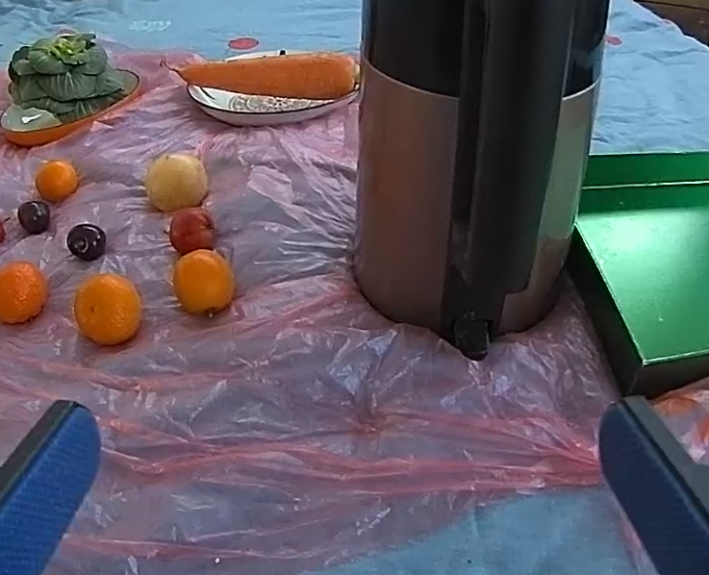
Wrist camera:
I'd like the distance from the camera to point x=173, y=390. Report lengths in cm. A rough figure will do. 32 cm.
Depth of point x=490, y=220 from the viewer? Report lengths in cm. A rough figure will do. 23 cm.
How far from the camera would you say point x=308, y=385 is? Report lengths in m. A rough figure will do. 0.32 m.
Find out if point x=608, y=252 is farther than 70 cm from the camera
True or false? False.
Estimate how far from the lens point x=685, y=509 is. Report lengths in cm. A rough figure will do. 8 cm.
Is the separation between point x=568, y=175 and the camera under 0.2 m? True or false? False.
